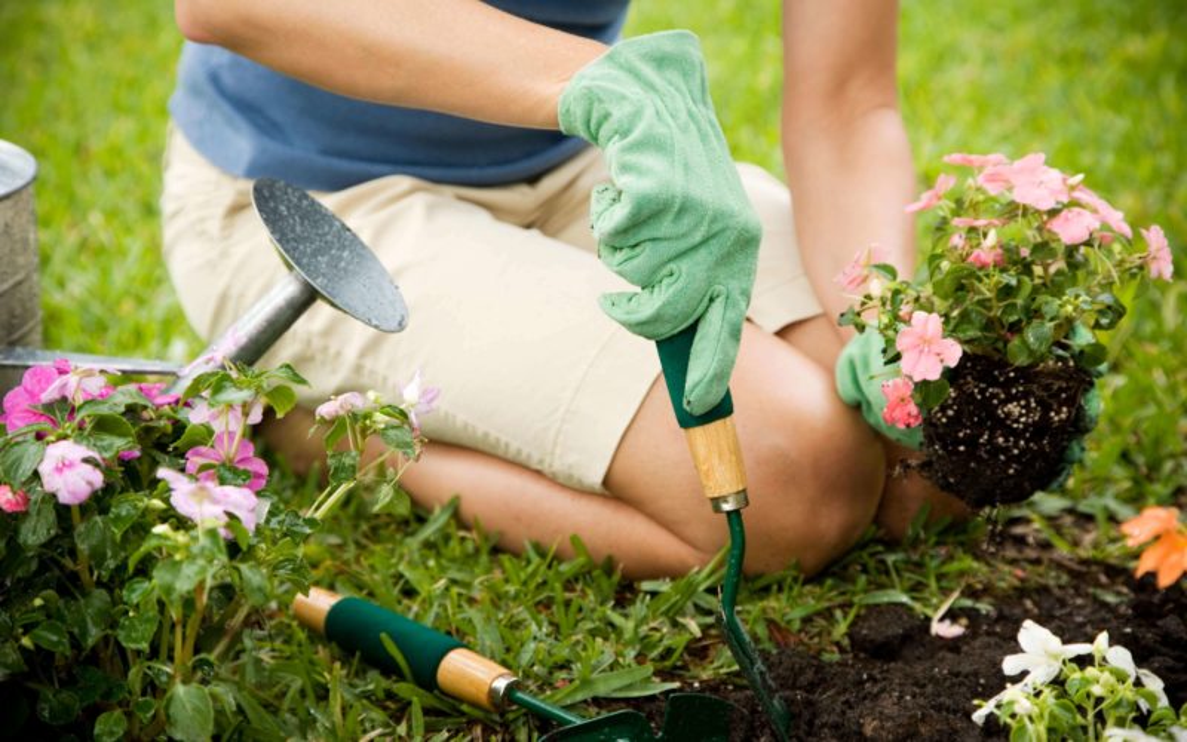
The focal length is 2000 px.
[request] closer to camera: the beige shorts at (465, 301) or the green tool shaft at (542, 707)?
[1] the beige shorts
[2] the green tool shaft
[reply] 2
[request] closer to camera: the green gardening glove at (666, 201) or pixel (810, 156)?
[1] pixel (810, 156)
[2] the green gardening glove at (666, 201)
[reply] 2
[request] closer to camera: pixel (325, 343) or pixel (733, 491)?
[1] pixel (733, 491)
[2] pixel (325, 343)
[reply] 1
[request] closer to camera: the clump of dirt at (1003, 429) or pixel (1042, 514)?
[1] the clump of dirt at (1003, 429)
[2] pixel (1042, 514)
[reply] 1
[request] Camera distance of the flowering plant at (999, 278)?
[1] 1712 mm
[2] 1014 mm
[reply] 2
